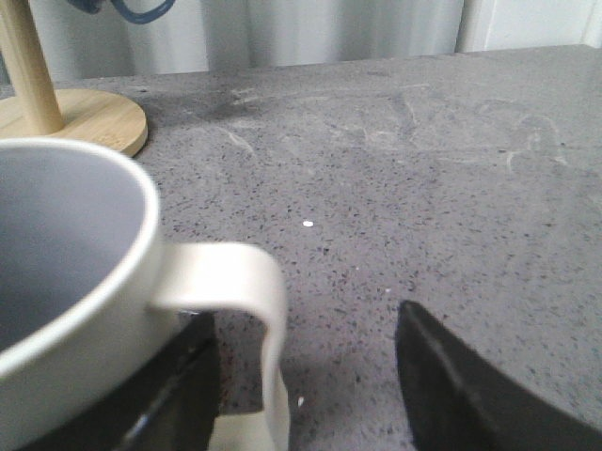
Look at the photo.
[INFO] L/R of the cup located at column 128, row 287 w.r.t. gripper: Left
